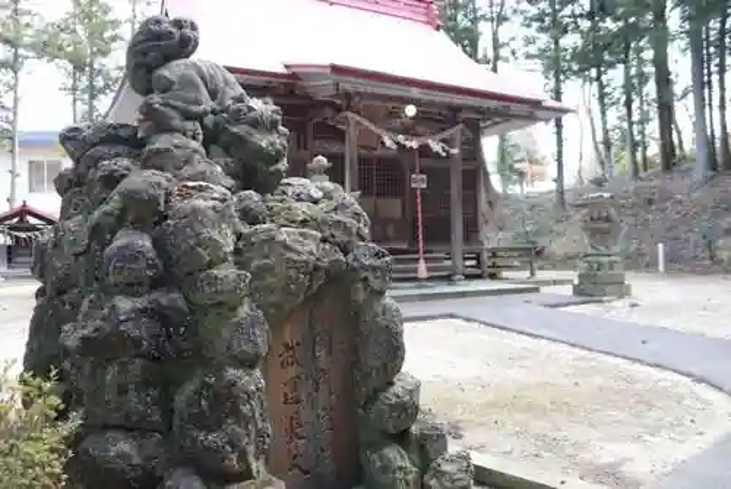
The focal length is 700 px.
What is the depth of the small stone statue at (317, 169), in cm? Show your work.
Opposite edges: (319, 154), (319, 181)
Real size ≈ 27.0 cm
Size in the image = 181 − 154 = 27 px
Distance from the camera = focal length × real size / size in the image = 700 × 27.0 / 27 = 700.0 cm
